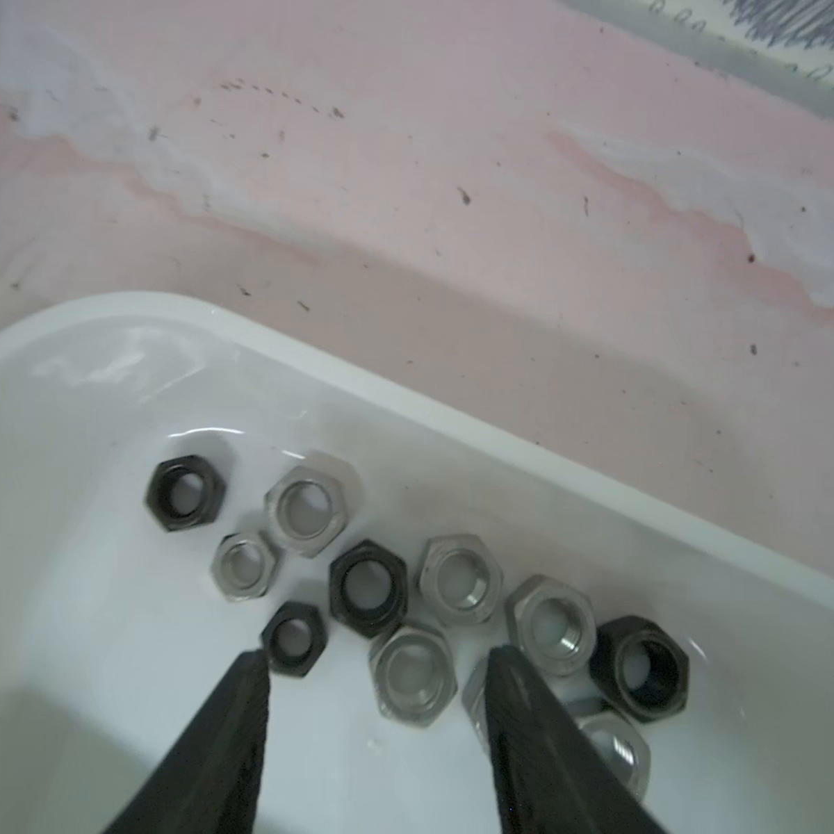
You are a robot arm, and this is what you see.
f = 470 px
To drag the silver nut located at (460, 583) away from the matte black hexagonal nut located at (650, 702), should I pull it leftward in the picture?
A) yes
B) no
A) yes
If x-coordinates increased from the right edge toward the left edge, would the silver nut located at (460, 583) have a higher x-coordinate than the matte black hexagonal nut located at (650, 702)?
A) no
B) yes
B) yes
